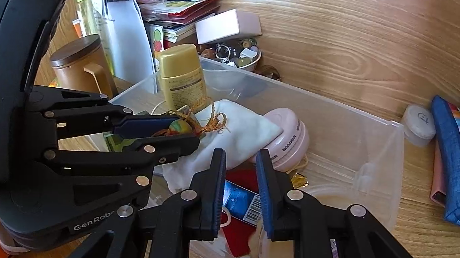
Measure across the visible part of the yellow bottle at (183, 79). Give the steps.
Real size ≈ 4.8 cm
Opposite edges: (160, 86), (203, 74)
Size in the image = √((203 − 160)² + (86 − 74)²) = 45 px
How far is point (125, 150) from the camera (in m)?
0.113
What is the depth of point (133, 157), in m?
0.102
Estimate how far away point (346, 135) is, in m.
0.182
